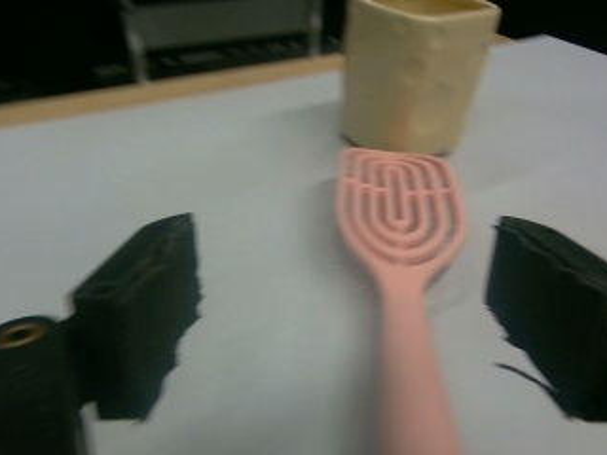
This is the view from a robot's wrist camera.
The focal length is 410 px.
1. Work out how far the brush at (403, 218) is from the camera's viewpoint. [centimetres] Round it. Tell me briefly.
The camera is 23 centimetres from the brush at (403, 218).
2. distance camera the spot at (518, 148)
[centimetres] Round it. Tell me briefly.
It's 36 centimetres away.
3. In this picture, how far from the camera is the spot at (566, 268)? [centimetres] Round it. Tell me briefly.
The spot at (566, 268) sits about 7 centimetres away.
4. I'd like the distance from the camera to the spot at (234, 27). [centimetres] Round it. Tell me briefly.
Around 165 centimetres.
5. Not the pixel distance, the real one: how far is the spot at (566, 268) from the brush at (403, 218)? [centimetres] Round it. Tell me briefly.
About 16 centimetres.
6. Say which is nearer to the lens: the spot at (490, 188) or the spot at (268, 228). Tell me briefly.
The closer one is the spot at (268, 228).
